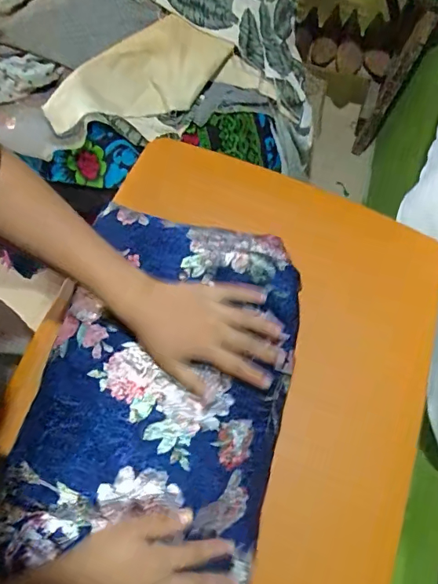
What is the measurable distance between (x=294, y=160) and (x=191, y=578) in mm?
877

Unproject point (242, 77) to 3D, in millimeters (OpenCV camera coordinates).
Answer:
(43, -396, 829)

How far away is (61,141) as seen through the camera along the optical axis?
2.383 feet

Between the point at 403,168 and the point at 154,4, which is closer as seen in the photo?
the point at 154,4

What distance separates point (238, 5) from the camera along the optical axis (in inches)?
32.63

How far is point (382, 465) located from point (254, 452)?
0.41 metres

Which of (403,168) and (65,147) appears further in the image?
(403,168)

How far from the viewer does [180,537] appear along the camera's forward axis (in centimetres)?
39.4

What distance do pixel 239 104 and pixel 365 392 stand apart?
22.50 inches

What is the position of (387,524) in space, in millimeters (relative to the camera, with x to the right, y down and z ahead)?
(271, 374, 722)

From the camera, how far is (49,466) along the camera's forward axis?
407 mm

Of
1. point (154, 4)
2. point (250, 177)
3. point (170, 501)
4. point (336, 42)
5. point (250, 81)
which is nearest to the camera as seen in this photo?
point (170, 501)

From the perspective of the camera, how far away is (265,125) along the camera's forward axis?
88.5 centimetres

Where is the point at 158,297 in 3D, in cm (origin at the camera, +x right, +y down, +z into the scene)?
(-5.8, 0.6, 42.5)

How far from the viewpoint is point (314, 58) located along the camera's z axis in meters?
1.40

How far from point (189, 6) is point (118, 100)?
8.55 inches

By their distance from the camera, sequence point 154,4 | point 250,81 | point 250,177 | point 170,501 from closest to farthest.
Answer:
1. point 170,501
2. point 250,177
3. point 154,4
4. point 250,81

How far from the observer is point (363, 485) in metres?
0.76

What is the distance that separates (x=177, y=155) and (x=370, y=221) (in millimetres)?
315

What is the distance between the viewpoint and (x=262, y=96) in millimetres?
859

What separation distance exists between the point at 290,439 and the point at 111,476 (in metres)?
0.48

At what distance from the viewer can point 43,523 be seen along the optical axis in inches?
15.27
